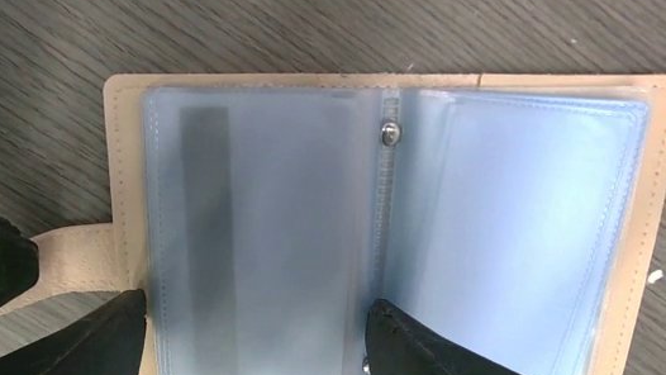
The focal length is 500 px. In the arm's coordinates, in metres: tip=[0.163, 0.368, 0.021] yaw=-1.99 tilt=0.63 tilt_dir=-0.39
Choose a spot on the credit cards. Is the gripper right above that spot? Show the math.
Credit cards: at (204, 237)
Spot straight below the gripper: (253, 309)
Error right in the image ≈ -0.013 m
Error up in the image ≈ 0.023 m
Image right, in the arm's axes = (cos(yaw), sin(yaw)) = (cos(-1.99), sin(-1.99)) = (-0.407, -0.913)
Image up, in the arm's axes = (-sin(yaw), cos(yaw)) = (0.913, -0.407)
Move = error right × image right + error up × image up = -0.013 × (-0.407, -0.913) + 0.023 × (0.913, -0.407) = (0.026, 0.003) m
New position = tip + move = (0.163, 0.368) + (0.026, 0.003) = (0.189, 0.371) m
Length of the move = √(0.026² + 0.003²) = 0.026 m
Lined up (within 0.02 m)? 0.026 ≥ 0.02, so no
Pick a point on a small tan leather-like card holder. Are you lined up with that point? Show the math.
Small tan leather-like card holder: at (489, 224)
Spot straight below the gripper: (253, 309)
Error right in the image ≈ 0.067 m
Error up in the image ≈ 0.027 m
Image right, in the arm's axes = (cos(yaw), sin(yaw)) = (cos(-1.99), sin(-1.99)) = (-0.407, -0.913)
Image up, in the arm's axes = (-sin(yaw), cos(yaw)) = (0.913, -0.407)
Move = error right × image right + error up × image up = 0.067 × (-0.407, -0.913) + 0.027 × (0.913, -0.407) = (-0.003, -0.072) m
New position = tip + move = (0.163, 0.368) + (-0.003, -0.072) = (0.160, 0.296) m
Length of the move = √((-0.003)² + (-0.072)²) = 0.072 m
Lined up (within 0.02 m)? 0.072 ≥ 0.02, so no
